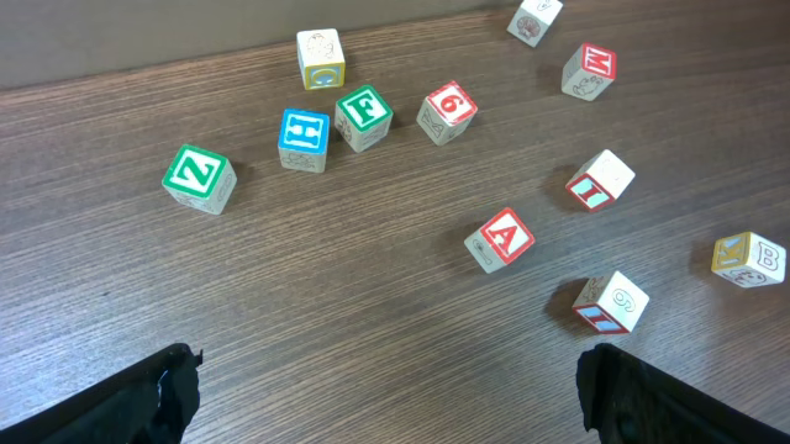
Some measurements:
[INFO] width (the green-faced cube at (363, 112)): 3.9 centimetres
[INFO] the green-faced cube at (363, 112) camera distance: 27.7 centimetres
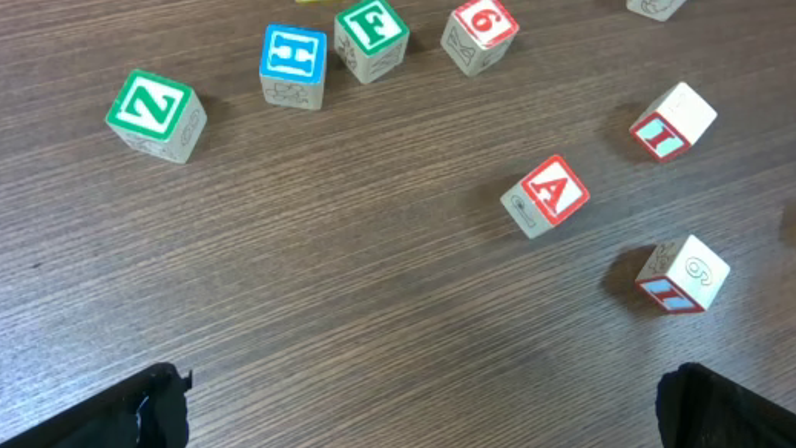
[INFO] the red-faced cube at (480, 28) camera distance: 27.2 centimetres
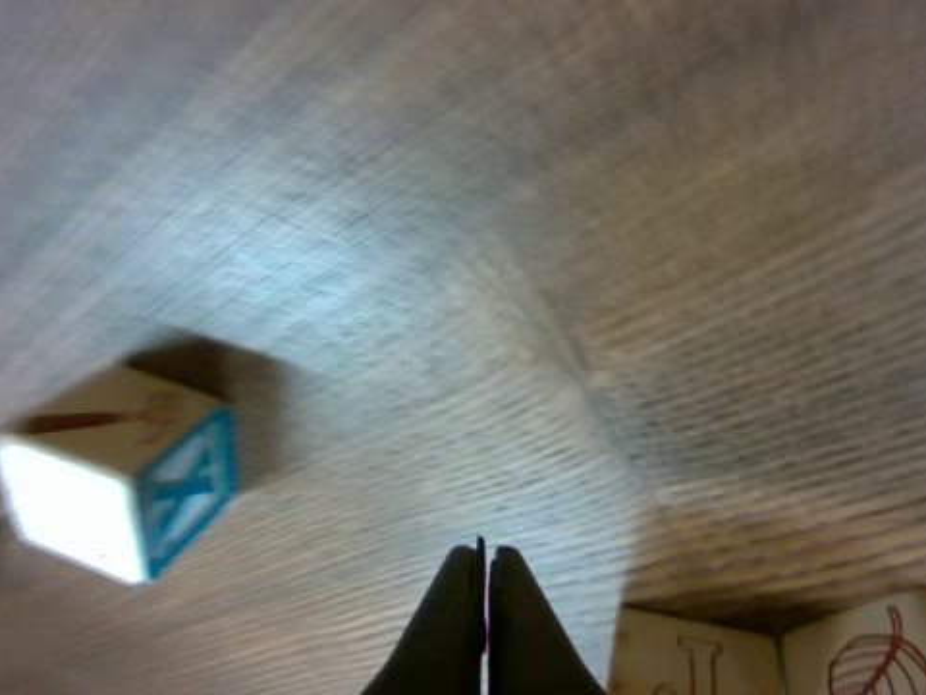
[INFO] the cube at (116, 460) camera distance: 11.4 centimetres
